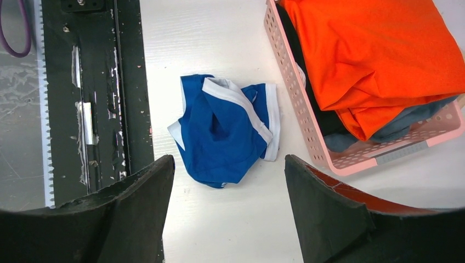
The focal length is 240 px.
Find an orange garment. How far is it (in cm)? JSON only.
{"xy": [385, 64], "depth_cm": 31.6}
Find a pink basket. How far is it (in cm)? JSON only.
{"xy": [441, 128], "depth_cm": 35.3}
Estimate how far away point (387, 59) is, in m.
0.313
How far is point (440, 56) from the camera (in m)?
0.301
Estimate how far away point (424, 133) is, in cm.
36.0
